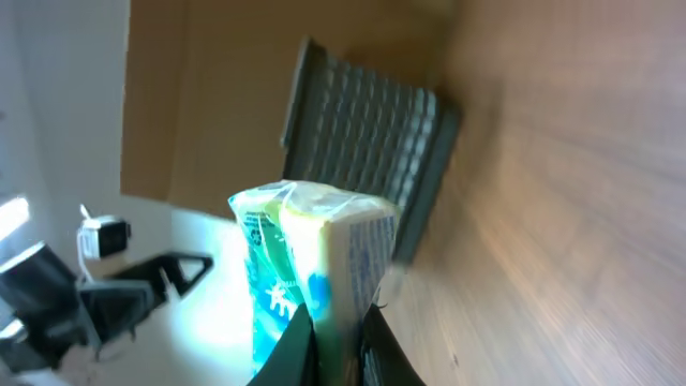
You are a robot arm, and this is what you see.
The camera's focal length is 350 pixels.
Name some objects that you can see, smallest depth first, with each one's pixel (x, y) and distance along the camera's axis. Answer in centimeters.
gray plastic basket: [351, 128], 56.4 cm
cardboard box: [208, 83], 83.6 cm

